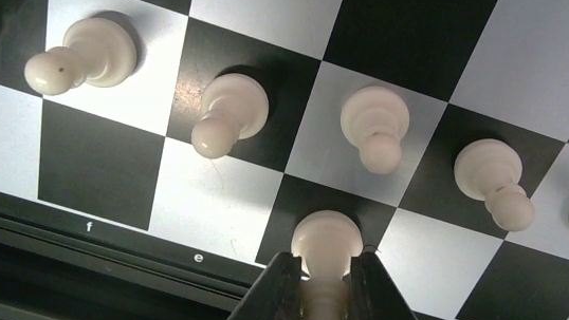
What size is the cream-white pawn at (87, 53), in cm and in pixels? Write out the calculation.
Real size ~ 2.2 cm
Edges: (27, 63), (134, 47)
Size in pixels = sqrt((134 - 27)**2 + (63 - 47)**2) = 108 px
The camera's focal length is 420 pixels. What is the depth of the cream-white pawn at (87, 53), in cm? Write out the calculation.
Distance from the camera = focal length * real size / size in pixels = 420 * 2.2 / 108 = 8.6 cm
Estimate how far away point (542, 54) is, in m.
0.093
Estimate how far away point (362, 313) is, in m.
0.068
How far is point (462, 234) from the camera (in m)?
0.113
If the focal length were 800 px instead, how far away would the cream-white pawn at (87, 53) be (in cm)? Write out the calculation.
Distance from the camera = focal length * real size / size in pixels = 800 * 2.2 / 108 = 16.3 cm
